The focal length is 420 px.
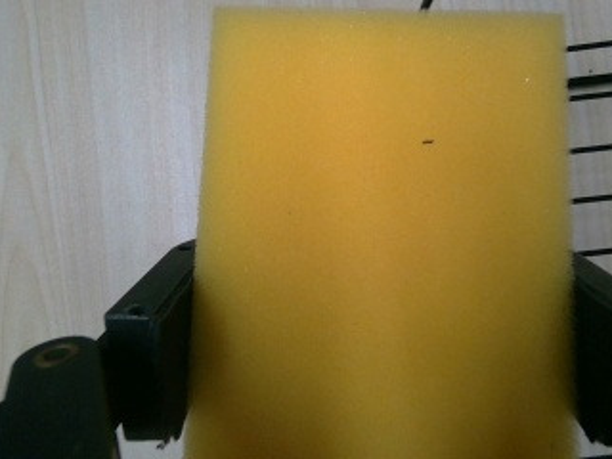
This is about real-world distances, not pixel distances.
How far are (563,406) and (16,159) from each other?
0.713 ft

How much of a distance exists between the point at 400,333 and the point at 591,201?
5.44 inches

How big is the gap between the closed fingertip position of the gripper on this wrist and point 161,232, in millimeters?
102

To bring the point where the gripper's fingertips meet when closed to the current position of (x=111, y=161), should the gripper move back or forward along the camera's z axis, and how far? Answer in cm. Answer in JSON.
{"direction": "forward", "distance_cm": 7.2}

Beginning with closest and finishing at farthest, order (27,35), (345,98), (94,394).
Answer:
(94,394), (345,98), (27,35)

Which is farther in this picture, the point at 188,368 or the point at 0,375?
the point at 0,375

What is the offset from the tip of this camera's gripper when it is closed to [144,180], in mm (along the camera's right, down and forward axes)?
(-84, -30, 70)

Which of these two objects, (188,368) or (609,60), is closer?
(188,368)

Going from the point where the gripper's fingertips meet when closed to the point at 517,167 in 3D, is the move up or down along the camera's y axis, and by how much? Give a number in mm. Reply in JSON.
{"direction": "up", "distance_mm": 20}

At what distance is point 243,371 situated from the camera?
0.077m

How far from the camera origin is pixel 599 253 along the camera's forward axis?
164mm

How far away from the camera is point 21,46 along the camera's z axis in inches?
7.54

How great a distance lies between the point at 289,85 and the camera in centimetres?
7.6

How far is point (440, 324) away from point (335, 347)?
20 millimetres

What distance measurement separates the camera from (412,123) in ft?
0.246

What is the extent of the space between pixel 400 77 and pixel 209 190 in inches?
1.60

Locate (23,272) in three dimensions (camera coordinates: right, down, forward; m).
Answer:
(-0.121, 0.019, 0.183)

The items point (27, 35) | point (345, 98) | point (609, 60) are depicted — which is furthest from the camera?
point (27, 35)

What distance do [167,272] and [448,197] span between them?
0.179 feet

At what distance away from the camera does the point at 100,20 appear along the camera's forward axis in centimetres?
19.0

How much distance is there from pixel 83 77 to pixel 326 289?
17.1 cm

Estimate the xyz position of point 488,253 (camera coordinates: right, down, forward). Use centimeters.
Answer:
(3.4, 0.4, 7.6)

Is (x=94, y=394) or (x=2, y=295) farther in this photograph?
(x=2, y=295)

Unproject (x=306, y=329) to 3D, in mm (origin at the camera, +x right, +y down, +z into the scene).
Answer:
(0, 19, 77)

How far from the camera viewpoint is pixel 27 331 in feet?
0.595

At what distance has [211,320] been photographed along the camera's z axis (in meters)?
0.078

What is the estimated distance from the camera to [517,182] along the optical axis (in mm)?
75
